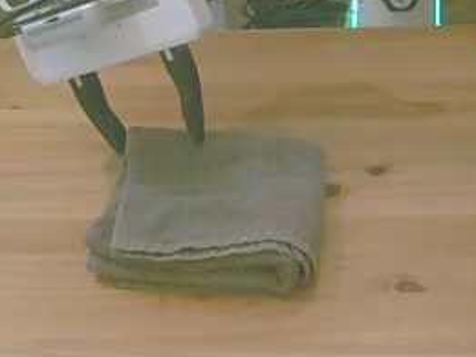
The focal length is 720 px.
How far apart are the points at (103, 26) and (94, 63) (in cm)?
4.1
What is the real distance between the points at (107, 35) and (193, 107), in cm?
10.4
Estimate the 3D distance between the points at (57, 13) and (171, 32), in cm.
11.5
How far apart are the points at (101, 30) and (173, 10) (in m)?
0.079
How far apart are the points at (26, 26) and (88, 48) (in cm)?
6.6
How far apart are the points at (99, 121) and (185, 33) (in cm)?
14.8
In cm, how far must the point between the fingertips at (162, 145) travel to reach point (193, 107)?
6.2
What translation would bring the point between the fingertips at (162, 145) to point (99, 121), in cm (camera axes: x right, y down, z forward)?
-6.2, -2.4, -0.2
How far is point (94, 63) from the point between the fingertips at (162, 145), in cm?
10.6
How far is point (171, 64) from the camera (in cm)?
66.9
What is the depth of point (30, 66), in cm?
70.8
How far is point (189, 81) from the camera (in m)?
0.685
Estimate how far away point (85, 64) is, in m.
0.690
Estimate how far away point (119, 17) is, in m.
0.658
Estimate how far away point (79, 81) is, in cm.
70.8
